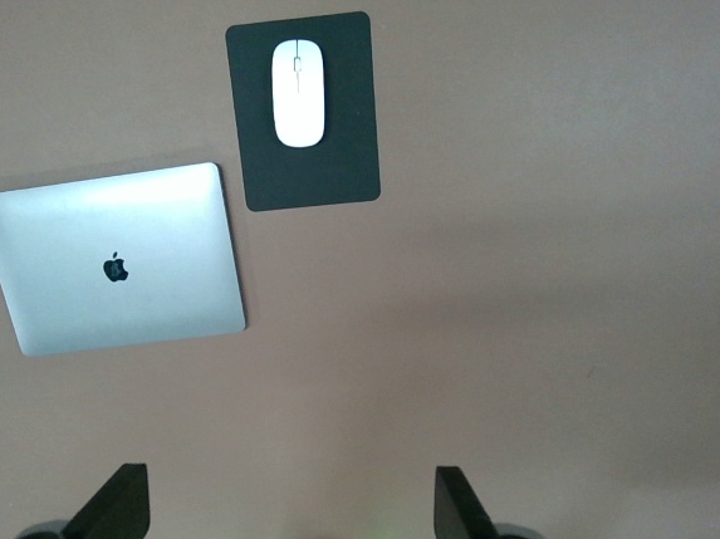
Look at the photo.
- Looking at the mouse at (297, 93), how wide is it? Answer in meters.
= 0.057
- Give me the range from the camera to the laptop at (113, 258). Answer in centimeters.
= 60.8
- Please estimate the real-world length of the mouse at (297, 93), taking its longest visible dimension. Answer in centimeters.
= 11.5
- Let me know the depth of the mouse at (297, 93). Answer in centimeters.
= 54.8
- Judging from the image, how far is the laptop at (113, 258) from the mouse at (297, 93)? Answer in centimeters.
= 30.0
